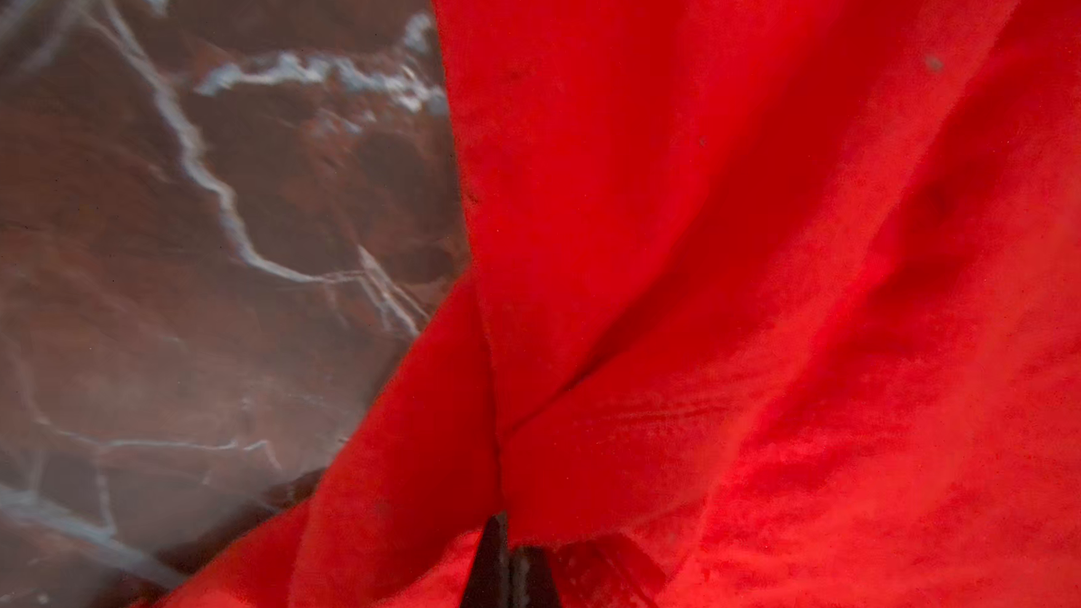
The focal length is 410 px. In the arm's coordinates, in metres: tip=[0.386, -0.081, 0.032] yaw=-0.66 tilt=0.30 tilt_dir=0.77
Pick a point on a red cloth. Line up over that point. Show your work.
Red cloth: pixel (829, 472)
Where the gripper would land: (503, 484)
Gap right in the image: about 0.077 m
Gap up in the image: about 0.012 m
Image right, in the arm's axes = (cos(yaw), sin(yaw)) = (cos(-0.66), sin(-0.66)) = (0.790, -0.613)
Image up, in the arm's axes = (-sin(yaw), cos(yaw)) = (0.613, 0.790)
Move = gap right * image right + gap up * image up = 0.077 * (0.790, -0.613) + 0.012 * (0.613, 0.790) = (0.068, -0.038) m
Goal = tip + move = (0.386, -0.081) + (0.068, -0.038) = (0.454, -0.119) m
Length of the move = sqrt(0.068^2 + (-0.038)^2) = 0.078 m
Lined up before the move (within 0.02 m)? 0.078 >= 0.02, so no
